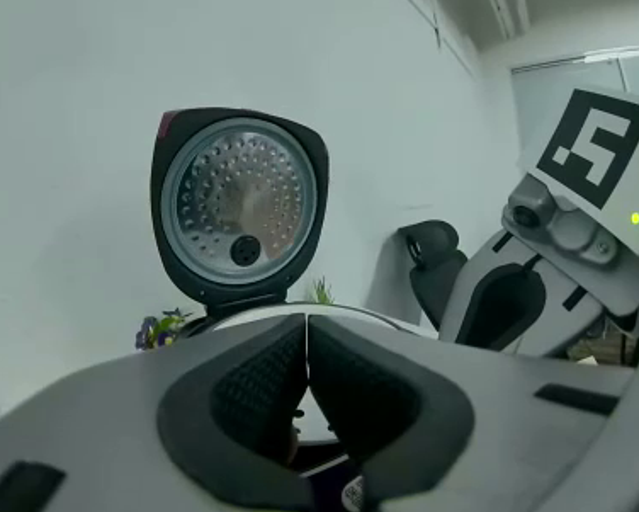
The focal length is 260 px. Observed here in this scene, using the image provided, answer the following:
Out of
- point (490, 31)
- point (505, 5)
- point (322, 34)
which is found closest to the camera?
point (322, 34)

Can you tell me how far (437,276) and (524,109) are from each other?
2.24 metres

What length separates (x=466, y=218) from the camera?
1592 millimetres

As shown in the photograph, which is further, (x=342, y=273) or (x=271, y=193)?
(x=342, y=273)

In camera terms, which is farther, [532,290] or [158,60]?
[158,60]

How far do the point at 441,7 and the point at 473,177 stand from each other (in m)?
1.28

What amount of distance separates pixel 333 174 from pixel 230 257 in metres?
0.42

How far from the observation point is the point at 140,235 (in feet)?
1.23

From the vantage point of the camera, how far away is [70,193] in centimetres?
28.4

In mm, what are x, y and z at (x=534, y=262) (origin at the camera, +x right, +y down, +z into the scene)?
(135, 11, 140)

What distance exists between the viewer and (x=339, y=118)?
645 mm

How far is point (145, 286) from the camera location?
1.306 feet

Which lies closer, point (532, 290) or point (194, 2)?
point (532, 290)

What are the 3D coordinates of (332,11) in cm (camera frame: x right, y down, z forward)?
(5.1, -73.2, 55.1)

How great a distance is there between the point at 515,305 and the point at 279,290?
1.039ft

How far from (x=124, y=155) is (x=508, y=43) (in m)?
3.13

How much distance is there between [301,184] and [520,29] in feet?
9.74

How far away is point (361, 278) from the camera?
2.698ft

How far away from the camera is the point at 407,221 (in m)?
0.99

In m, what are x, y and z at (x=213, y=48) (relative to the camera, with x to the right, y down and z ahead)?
(-0.212, -0.400, 0.372)

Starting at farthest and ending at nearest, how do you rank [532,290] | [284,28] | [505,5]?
[505,5] > [284,28] > [532,290]

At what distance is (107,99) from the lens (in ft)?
0.92

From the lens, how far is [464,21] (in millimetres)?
1589
